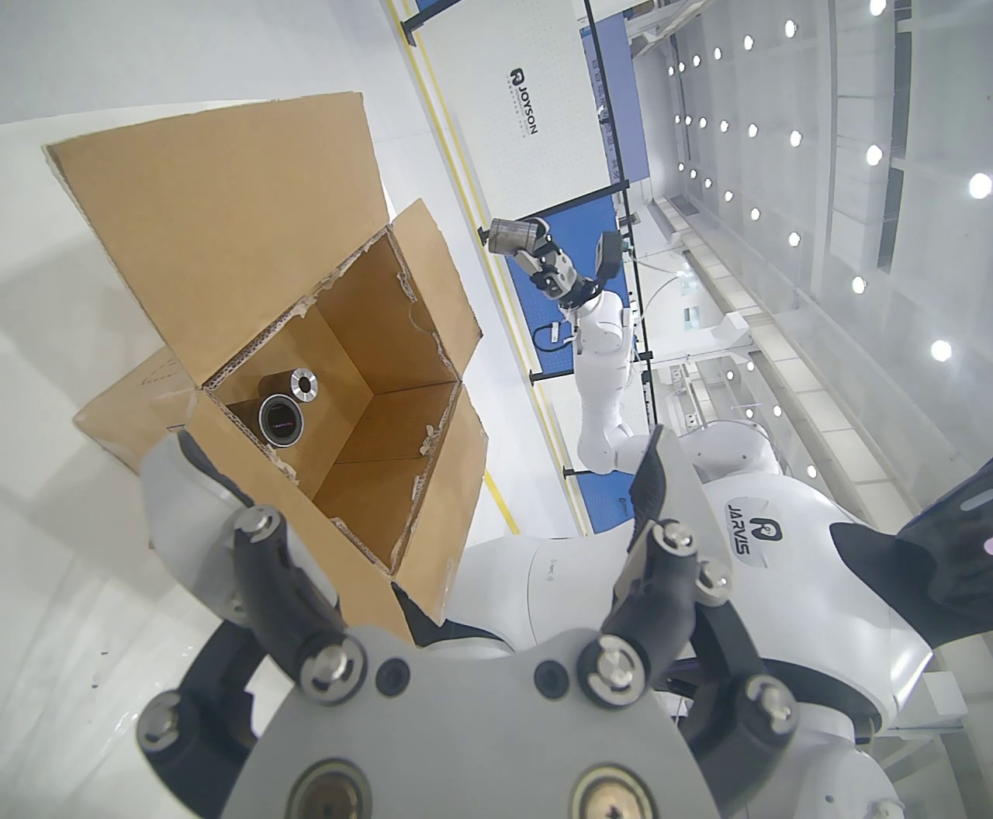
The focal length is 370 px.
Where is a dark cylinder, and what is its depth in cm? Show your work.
Location: (281, 419)
Edges: (256, 399), (296, 441)
Apparent size = √((296 - 256)² + (441 - 399)²) = 58 px
Real size ≈ 5.3 cm
Distance = focal length · real size / apparent size = 370 · 5.3 / 58 = 33.8 cm
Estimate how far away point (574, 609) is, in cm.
52.9
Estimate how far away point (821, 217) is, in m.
4.32
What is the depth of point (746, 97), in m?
4.75
